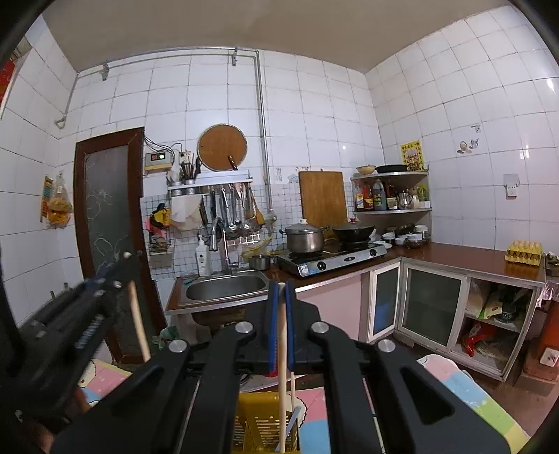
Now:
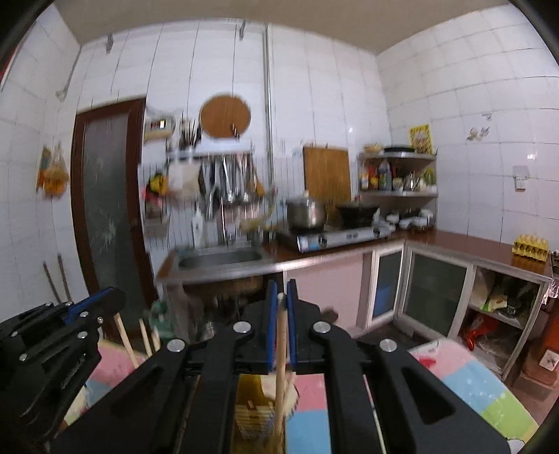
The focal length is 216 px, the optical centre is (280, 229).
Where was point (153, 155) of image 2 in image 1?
[155, 187]
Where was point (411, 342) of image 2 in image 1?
[412, 352]
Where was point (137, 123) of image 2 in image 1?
[137, 154]
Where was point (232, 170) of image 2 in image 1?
[232, 200]
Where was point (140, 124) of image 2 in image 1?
[140, 155]
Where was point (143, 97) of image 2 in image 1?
[142, 127]
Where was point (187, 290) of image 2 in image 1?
[195, 317]
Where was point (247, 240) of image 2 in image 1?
[249, 267]
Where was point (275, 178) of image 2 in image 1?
[273, 205]
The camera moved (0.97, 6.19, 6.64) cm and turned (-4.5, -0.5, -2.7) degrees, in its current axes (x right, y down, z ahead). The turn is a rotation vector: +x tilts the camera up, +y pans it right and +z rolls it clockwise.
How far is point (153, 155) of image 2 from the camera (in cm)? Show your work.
Match in image 1: (155, 187)
Lens distortion: too large to triangulate
Depth by eye ≈ 121.8 cm
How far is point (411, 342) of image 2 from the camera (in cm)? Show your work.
Match in image 1: (412, 352)
Lens distortion: too large to triangulate
Depth by eye ≈ 120.4 cm
